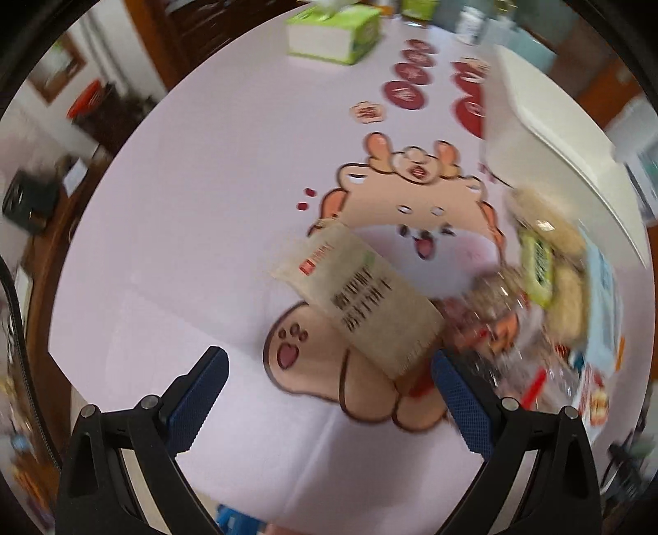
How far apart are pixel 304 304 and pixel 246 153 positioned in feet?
0.568

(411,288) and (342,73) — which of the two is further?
(342,73)

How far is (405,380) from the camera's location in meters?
0.194

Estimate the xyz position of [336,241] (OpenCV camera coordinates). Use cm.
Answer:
(0.8, -3.2, 21.8)

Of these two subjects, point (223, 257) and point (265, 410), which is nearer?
point (265, 410)

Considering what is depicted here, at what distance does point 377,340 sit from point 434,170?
18.9cm

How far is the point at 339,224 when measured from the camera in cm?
22.2

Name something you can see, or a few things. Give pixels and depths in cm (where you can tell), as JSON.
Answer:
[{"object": "green tissue box", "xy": [333, 35]}, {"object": "pink table", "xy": [197, 197], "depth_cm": 22.7}, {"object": "white bin", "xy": [554, 123]}, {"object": "green-labelled packet", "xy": [537, 263], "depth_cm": 19.9}, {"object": "beige cracker packet", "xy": [362, 300], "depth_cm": 20.4}, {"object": "light-blue bag", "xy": [605, 296]}]

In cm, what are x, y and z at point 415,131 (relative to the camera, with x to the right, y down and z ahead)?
(10.5, -17.6, 25.2)

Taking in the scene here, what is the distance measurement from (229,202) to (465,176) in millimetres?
257

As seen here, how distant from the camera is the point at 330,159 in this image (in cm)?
23.8

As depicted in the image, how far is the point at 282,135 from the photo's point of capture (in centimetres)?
24.4

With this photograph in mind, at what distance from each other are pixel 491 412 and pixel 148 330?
264 millimetres

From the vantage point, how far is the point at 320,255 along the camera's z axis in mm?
214

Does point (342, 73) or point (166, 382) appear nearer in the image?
point (166, 382)

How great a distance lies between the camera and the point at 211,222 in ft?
0.725

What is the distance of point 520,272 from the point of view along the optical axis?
8.22 inches

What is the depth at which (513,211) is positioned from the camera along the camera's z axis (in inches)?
8.51
